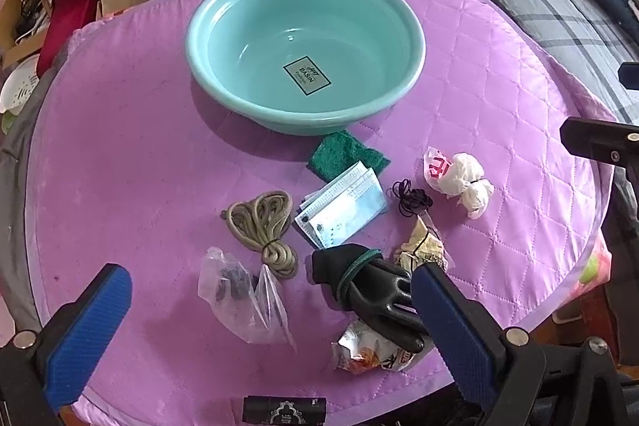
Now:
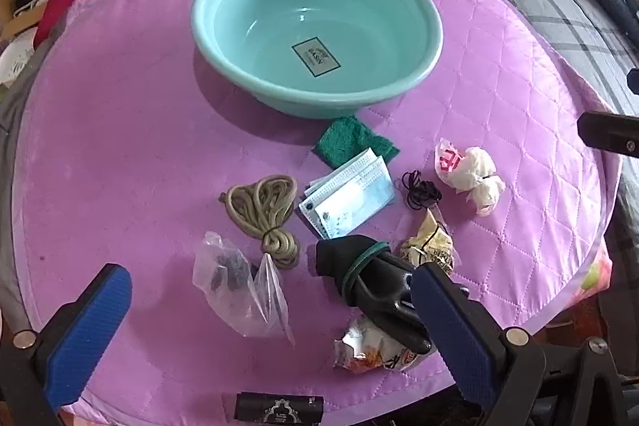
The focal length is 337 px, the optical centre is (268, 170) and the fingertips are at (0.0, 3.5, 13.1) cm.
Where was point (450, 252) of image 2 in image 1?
[442, 255]
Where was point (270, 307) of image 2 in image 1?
[270, 315]
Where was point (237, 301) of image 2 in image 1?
[241, 310]
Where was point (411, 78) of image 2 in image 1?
[397, 90]
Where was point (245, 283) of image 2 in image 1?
[247, 293]
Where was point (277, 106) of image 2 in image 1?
[271, 126]
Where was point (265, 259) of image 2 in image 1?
[263, 269]
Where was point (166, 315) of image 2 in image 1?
[177, 328]
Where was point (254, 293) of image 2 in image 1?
[255, 302]
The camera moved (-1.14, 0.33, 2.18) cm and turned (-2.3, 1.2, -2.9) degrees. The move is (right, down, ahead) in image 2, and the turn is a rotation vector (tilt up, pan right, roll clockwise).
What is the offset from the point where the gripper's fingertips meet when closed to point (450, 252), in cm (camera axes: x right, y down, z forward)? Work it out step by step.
Same point in image 1: (442, 255)
Lens distortion: too large to triangulate
Depth by eye ≈ 27.1 cm
Right of the camera ≈ 16.8 cm
Down from the camera ≈ 7.6 cm
Offset = (right, down, depth) − fingertips = (16.8, 7.6, 27.1) − (0.0, 3.5, 13.1) = (16.8, 4.1, 14.0) cm
Between the fingers? no
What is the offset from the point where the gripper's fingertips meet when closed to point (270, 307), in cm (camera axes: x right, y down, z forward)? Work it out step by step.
Same point in image 1: (270, 315)
Lens distortion: small
Corrected for the turn = (270, 315) rotated by (2.3, -1.2, 2.9) degrees = (256, 299)
Disparity in x = 256 − 270 = -14 px
Pixels from centre = 256 − 268 = -12 px
Depth = (focal length × move right − pixels from centre × move ahead) / disparity = (337 × (-1.14) − (-12) × 2.18) / (-14) = (-384.18 − (-26.16)) / (-14) = -358.02 / (-14) = 25.6 cm
Right of the camera ≈ 0.1 cm
Down from the camera ≈ 11.1 cm
Offset = (right, down, depth) − fingertips = (0.1, 11.1, 25.6) − (0.0, 3.5, 13.1) = (0.1, 7.6, 12.5) cm
Between the fingers? no
